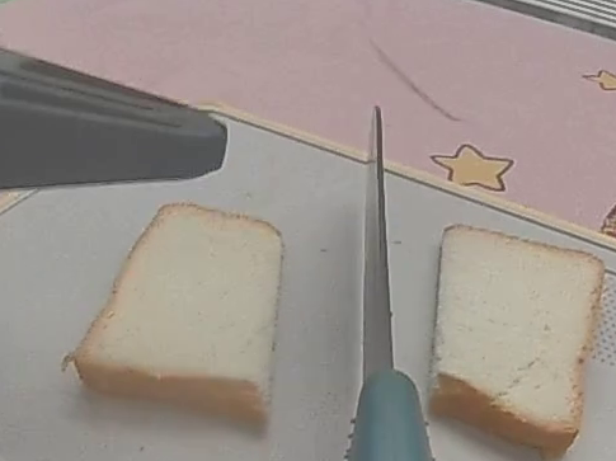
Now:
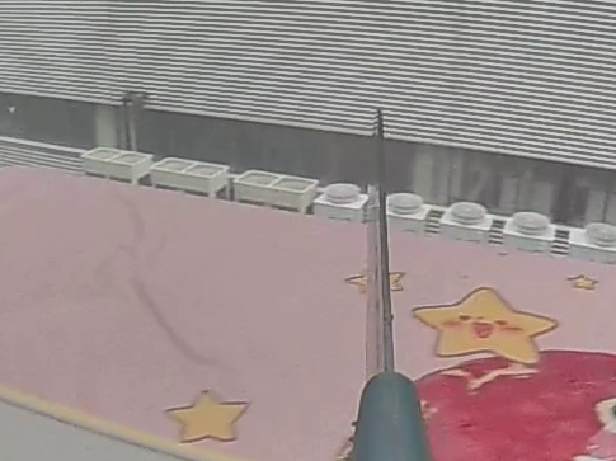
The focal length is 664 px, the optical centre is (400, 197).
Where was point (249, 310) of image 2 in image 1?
[494, 86]
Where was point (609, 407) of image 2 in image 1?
out of view
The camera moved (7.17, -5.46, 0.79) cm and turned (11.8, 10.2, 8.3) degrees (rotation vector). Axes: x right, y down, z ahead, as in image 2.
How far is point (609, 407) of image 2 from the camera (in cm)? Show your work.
Match in image 1: out of view, so can't triangulate
Estimated depth ≈ 32.0 cm
